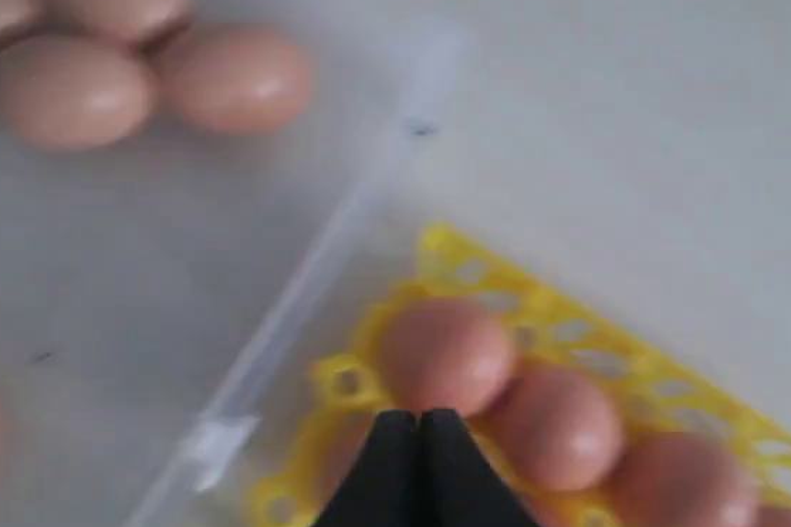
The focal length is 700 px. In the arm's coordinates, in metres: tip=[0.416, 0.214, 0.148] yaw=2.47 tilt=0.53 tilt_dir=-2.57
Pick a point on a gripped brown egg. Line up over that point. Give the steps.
Gripped brown egg: pixel (67, 93)
Where the gripper would land: (338, 416)
Error right in the image ≈ -0.093 m
Error up in the image ≈ 0.106 m
Image right, in the arm's axes = (cos(yaw), sin(yaw)) = (cos(2.47), sin(2.47)) = (-0.783, 0.622)
Image up, in the arm's axes = (-sin(yaw), cos(yaw)) = (-0.622, -0.783)
Move = error right · image right + error up · image up = -0.093 · (-0.783, 0.622) + 0.106 · (-0.622, -0.783) = (0.007, -0.141) m
New position = tip + move = (0.416, 0.214) + (0.007, -0.141) = (0.423, 0.073) m
Length of the move = √(0.007² + (-0.141)²) = 0.141 m
Already lined up (within 0.02 m)? 0.141 ≥ 0.02, so no
